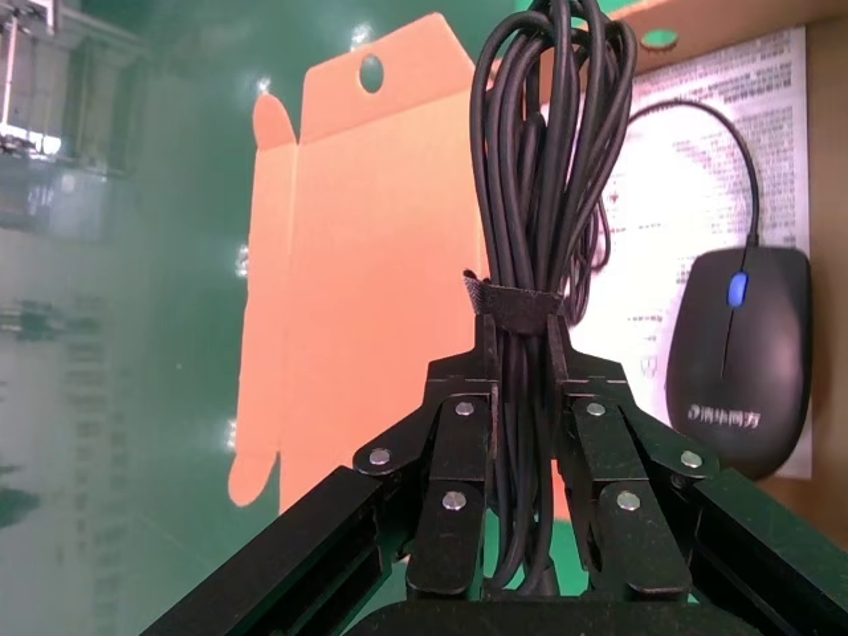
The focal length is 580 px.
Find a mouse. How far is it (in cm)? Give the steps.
Location: (740, 359)
Opposite edges: (670, 357), (811, 365)
Span in the image = sqrt((811 - 670)^2 + (365 - 357)^2) = 141 px
Actual span ≈ 6.0 cm
Depth = focal length * actual span / span in the image = 580 * 6.0 / 141 = 24.7 cm
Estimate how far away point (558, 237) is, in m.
0.15
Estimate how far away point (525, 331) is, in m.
0.15
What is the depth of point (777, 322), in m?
0.25
